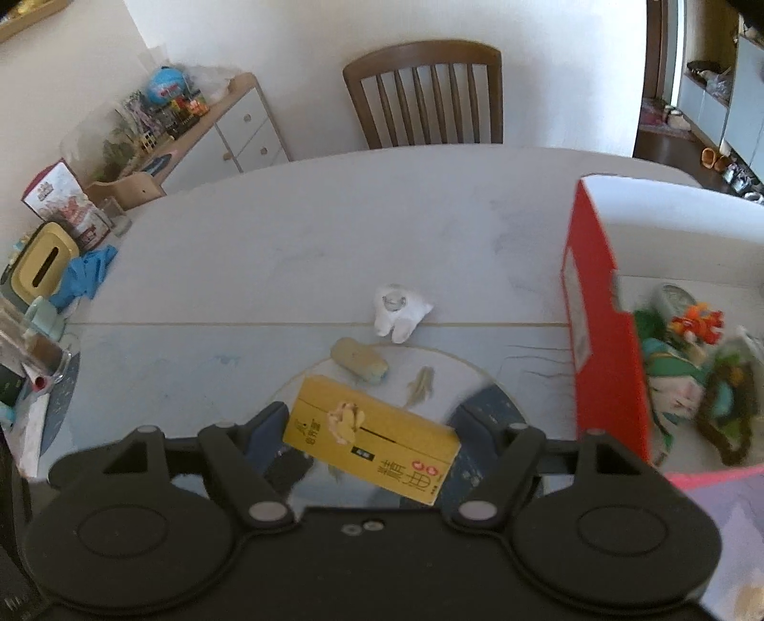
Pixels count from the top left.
Determine the physical width of the white toy located at (x=399, y=311).
Answer:
0.045 meters
The red box located at (x=607, y=363) or the white sideboard located at (x=229, y=134), which one's closer?
Answer:
the red box
From this vantage point, how far off is the beige roll located at (x=358, y=361)?
Answer:
0.285 meters
teleop here, will the beige roll located at (x=358, y=361) fit between the pads at 0.014 meters open?
Answer:
no
For this image, determine the depth of the white toy located at (x=399, y=311).
Answer:
0.288 meters
Please tell me whether the yellow carton located at (x=382, y=444) or the wooden chair located at (x=430, y=53) is farther from the camera.
Answer:
the wooden chair
